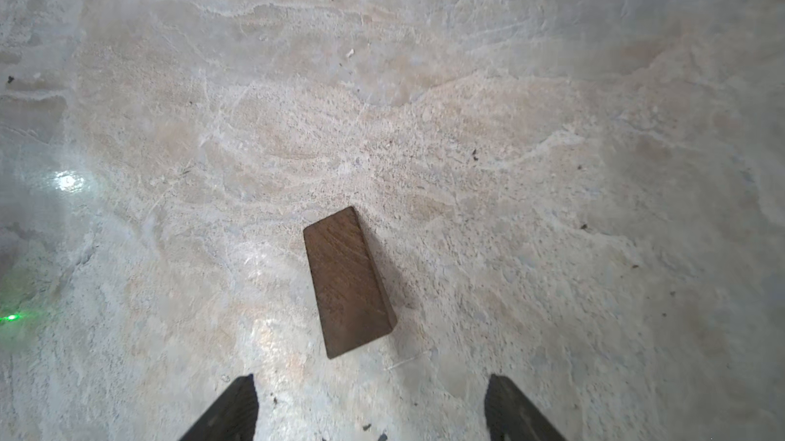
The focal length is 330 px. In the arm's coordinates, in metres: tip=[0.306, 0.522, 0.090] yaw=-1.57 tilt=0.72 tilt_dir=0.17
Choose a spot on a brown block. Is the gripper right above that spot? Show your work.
Brown block: pixel (355, 311)
Spot straight below the gripper: (386, 356)
Gap right in the picture ≈ -0.011 m
Gap up in the picture ≈ 0.021 m
Picture right, in the arm's axes = (cos(yaw), sin(yaw)) = (cos(-1.57), sin(-1.57)) = (0.001, -1.000)
Picture up, in the arm's axes = (-sin(yaw), cos(yaw)) = (1.000, 0.001)
Move = gap right × picture right + gap up × picture up = -0.011 × (0.001, -1.000) + 0.021 × (1.000, 0.001) = (0.021, 0.011) m
Goal = tip + move = (0.306, 0.522) + (0.021, 0.011) = (0.327, 0.533) m
Length of the move = √(0.021² + 0.011²) = 0.024 m
Lined up (within 0.02 m)? 0.024 ≥ 0.02, so no
